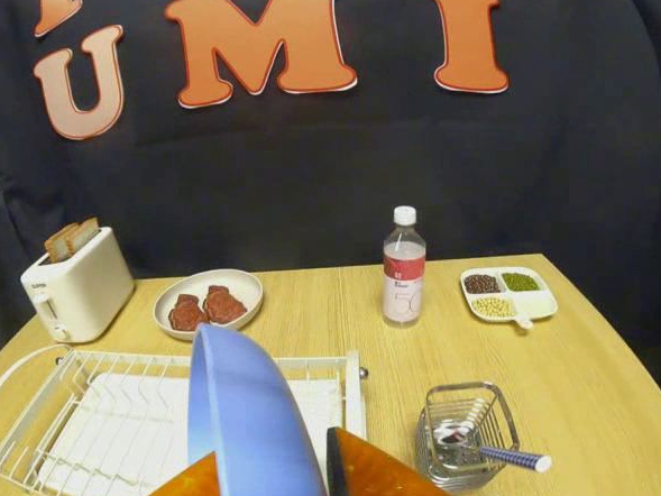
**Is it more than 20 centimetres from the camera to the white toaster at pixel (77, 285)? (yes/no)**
Yes

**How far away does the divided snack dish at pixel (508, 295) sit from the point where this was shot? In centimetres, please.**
54.1

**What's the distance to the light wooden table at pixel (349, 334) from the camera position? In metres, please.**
0.516

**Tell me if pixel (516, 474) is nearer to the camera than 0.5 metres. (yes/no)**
Yes

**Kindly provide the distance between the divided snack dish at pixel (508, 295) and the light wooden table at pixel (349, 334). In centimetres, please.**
26.9

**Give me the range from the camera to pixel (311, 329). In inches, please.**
21.1

